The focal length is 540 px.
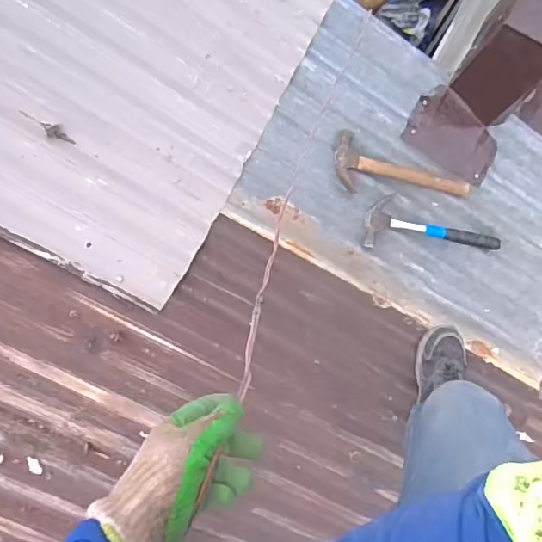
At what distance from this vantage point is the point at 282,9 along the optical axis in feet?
3.79

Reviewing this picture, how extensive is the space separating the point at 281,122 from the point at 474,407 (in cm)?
72.7

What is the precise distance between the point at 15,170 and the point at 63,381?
426 millimetres

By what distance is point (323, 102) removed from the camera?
1.17m

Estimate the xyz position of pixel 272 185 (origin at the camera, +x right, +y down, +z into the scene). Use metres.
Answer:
(0.003, -0.186, 1.163)

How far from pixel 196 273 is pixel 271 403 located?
333mm

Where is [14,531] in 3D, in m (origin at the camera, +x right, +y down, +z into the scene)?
(-0.522, 0.529, 1.089)

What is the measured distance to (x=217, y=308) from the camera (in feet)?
3.82

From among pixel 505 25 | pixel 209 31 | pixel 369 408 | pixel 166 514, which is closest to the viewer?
pixel 166 514

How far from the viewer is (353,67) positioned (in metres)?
1.19

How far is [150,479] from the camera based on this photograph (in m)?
0.41

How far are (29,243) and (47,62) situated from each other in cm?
35.6

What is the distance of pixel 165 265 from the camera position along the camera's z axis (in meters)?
1.11

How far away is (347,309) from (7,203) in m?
0.75

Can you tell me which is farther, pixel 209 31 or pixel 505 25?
pixel 209 31

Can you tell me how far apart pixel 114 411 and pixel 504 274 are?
0.96 metres

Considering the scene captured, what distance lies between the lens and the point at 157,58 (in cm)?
110.7

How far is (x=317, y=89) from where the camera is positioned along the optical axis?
3.850 ft

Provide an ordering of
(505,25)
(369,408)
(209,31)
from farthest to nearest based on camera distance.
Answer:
(369,408), (209,31), (505,25)

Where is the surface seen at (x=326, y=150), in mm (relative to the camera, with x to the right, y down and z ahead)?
(122, -264, 1176)

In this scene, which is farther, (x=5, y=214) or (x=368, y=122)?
(x=368, y=122)

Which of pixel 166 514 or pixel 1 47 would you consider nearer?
pixel 166 514

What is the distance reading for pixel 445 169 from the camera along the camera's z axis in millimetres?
1261
